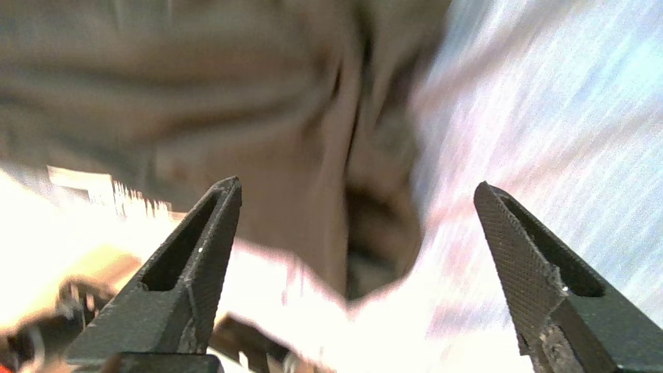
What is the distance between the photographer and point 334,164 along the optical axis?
196mm

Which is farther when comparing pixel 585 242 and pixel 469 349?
pixel 469 349

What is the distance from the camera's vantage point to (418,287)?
20.8 centimetres

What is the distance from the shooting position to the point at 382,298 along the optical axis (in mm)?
225

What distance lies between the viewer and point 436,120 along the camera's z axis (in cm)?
16.9

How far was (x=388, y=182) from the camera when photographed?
0.629ft

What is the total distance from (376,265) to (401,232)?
31 mm

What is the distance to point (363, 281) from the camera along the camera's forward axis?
0.738 feet

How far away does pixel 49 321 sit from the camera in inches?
21.36

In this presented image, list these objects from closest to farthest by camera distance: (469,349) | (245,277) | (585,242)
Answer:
(585,242)
(469,349)
(245,277)

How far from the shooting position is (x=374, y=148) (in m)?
0.19

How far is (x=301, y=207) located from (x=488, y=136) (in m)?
0.12

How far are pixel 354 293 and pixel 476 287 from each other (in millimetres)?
82

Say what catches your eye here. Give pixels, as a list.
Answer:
- garment [207, 103]

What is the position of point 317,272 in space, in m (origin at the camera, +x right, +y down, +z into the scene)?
(-0.011, 0.059, 0.236)

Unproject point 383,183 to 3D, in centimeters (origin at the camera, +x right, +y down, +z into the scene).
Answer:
(2.9, -0.3, 19.3)

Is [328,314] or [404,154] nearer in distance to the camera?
[404,154]
